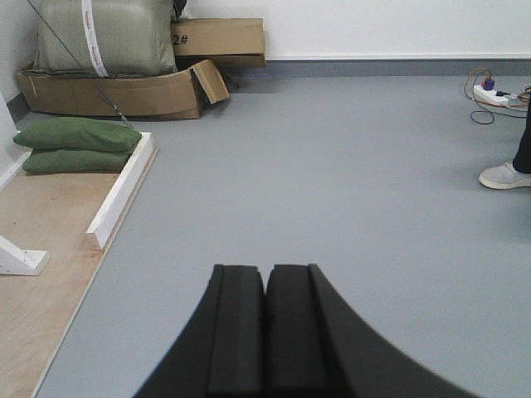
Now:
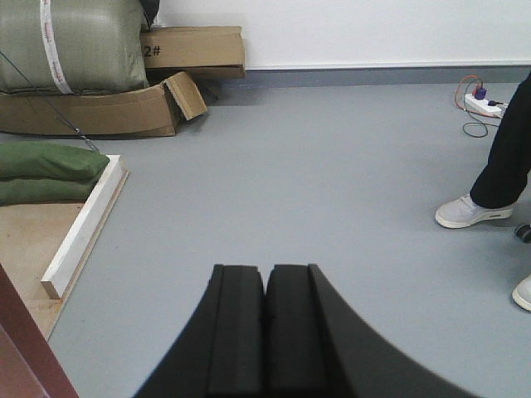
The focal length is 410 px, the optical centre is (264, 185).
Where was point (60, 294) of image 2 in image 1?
[102, 246]
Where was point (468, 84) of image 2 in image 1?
[476, 76]
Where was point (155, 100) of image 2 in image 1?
[183, 84]
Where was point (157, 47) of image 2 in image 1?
[184, 36]
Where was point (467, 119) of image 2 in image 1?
[475, 108]
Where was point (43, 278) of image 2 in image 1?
[88, 230]
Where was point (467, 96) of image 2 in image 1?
[476, 87]
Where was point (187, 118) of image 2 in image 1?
[211, 102]
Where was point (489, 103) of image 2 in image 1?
[497, 93]
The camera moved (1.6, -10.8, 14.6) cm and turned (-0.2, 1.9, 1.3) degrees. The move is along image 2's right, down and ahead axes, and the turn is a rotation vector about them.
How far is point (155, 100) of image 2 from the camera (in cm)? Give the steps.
Match in image 1: (183, 84)
Lens distortion: small
With the camera's turn undone = (183, 84) rotated by (0.2, -1.9, -1.3) degrees = (166, 84)
Disparity in y = 84 − 100 = -16 px
Pixels from centre = 84 − 185 = -101 px
Depth = (focal length × move down − pixels from centre × move ahead) ÷ disparity = (410 × (-10.8) − (-101) × 14.6) ÷ (-16) = (-4428 − (-1474.6)) ÷ (-16) = -2953.4 ÷ (-16) = 184.6 cm
